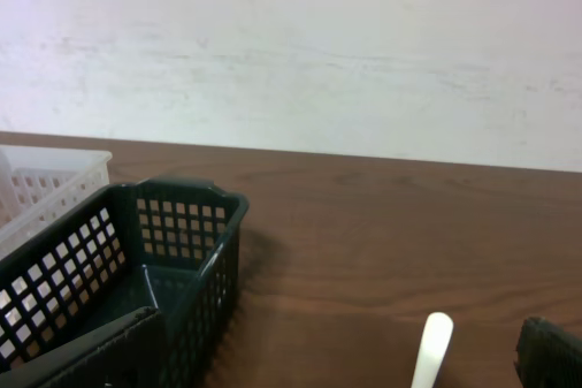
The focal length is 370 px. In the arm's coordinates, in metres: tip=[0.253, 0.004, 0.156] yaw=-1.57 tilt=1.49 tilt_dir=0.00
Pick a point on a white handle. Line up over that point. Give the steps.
White handle: at (429, 357)
Going straight down, the gripper lands: below the image
Gap right in the image ≈ 0.069 m
Gap up in the image ≈ 0.124 m
Image right, in the arm's axes = (cos(yaw), sin(yaw)) = (cos(-1.57), sin(-1.57)) = (0.001, -1.000)
Image up, in the arm's axes = (-sin(yaw), cos(yaw)) = (1.000, 0.001)
Move = gap right * image right + gap up * image up = 0.069 * (0.001, -1.000) + 0.124 * (1.000, 0.001) = (0.124, -0.069) m
Goal = tip + move = (0.253, 0.004) + (0.124, -0.069) = (0.377, -0.065) m
Length of the move = sqrt(0.124^2 + (-0.069)^2) = 0.142 m
Already lined up (within 0.02 m)? 0.142 >= 0.02, so no
